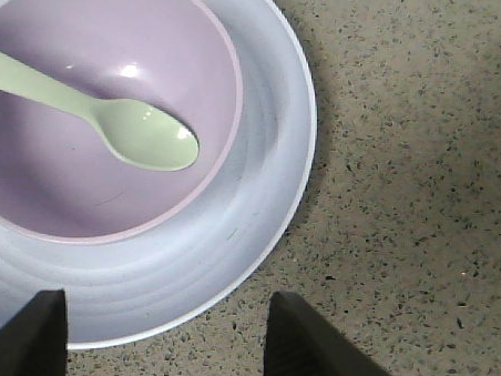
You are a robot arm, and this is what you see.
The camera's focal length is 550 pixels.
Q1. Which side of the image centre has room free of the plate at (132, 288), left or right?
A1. right

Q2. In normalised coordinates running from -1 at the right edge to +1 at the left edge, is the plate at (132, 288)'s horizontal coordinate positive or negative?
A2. positive

